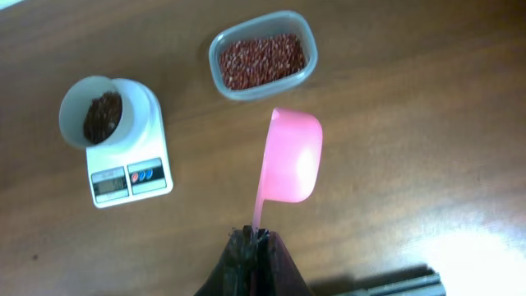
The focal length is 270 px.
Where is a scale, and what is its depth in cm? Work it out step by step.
Position in the image: (128, 164)
Edge pixels: (101, 77), (128, 201)
Apparent size = sqrt((128 - 101)**2 + (201 - 77)**2) = 127 px
Physical size ~ 21.8 cm
Distance = focal length * physical size / apparent size = 270 * 21.8 / 127 = 46.3 cm
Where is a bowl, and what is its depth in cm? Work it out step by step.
Position in the image: (285, 21)
Edge pixels: (212, 73), (314, 39)
Apparent size = sqrt((314 - 212)**2 + (73 - 39)**2) = 108 px
Physical size ~ 16.3 cm
Distance = focal length * physical size / apparent size = 270 * 16.3 / 108 = 40.8 cm
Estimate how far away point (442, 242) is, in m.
0.389
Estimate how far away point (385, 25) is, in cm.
45.9
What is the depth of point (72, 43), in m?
0.571
